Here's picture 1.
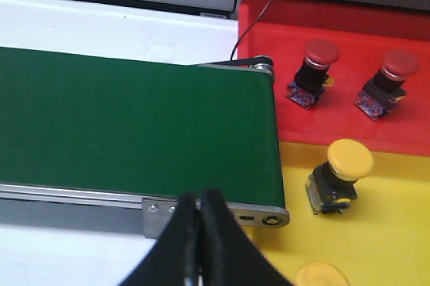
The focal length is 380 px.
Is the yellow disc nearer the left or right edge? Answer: right
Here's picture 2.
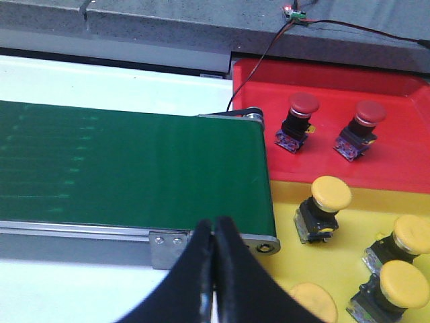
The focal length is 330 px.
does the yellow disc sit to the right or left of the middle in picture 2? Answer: right
